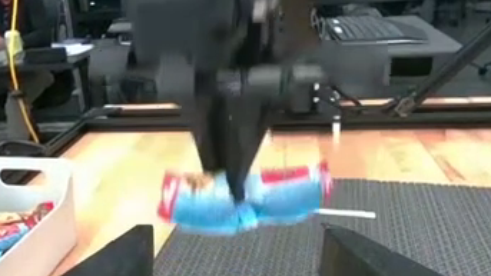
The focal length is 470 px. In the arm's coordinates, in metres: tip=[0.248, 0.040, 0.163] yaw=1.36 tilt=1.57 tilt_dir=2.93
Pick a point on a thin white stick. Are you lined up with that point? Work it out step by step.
Thin white stick: pixel (364, 215)
Where the gripper would land if lowered straight down: below the image
Error right in the image ~ 0.166 m
Error up in the image ~ 0.339 m
Image right, in the arm's axes = (cos(yaw), sin(yaw)) = (cos(1.36), sin(1.36)) = (0.209, 0.978)
Image up, in the arm's axes = (-sin(yaw), cos(yaw)) = (-0.978, 0.209)
Move = error right * image right + error up * image up = 0.166 * (0.209, 0.978) + 0.339 * (-0.978, 0.209) = (-0.297, 0.233) m
Goal = tip + move = (0.248, 0.040) + (-0.297, 0.233) = (-0.049, 0.273) m
Length of the move = sqrt((-0.297)**2 + 0.233**2) = 0.377 m
Lined up (within 0.02 m)? 0.377 >= 0.02, so no
